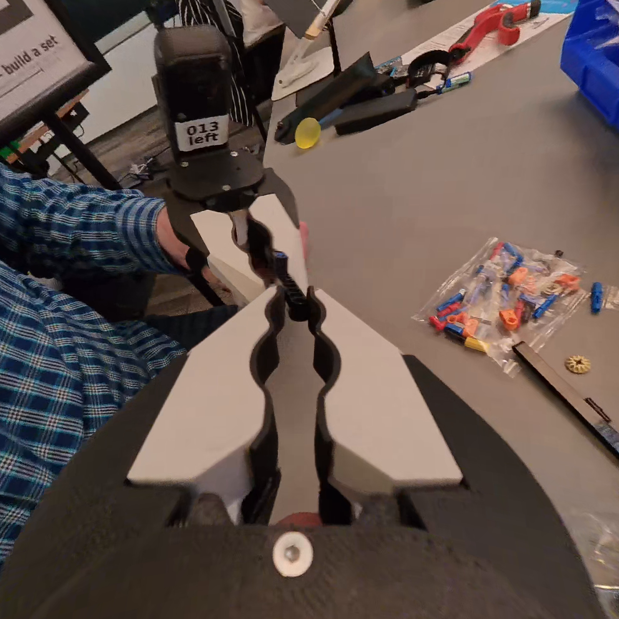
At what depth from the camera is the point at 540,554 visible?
0.175ft

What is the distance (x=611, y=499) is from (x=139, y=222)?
417 millimetres

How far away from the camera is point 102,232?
350mm

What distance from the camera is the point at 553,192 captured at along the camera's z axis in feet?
1.082

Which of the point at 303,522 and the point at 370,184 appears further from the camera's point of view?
the point at 370,184

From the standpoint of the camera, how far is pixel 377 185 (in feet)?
1.467

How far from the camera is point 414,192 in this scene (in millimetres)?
408

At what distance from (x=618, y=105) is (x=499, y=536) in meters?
0.400

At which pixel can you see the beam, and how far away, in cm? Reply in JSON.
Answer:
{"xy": [293, 294], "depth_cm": 15.0}

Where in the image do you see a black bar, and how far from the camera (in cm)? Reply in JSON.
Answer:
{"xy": [590, 415], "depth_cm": 20.4}

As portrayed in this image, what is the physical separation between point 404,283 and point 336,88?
0.502 m

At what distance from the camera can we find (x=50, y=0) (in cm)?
48.1

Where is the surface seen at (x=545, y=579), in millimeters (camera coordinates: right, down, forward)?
(35, 41, 50)

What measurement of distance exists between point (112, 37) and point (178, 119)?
191.76 inches

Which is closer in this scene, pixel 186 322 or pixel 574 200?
pixel 574 200

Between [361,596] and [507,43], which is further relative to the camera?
[507,43]

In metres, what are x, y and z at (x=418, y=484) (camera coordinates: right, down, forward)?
(0.020, 0.033, 0.063)

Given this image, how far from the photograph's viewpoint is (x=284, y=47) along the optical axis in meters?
1.169

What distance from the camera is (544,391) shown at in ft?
0.750
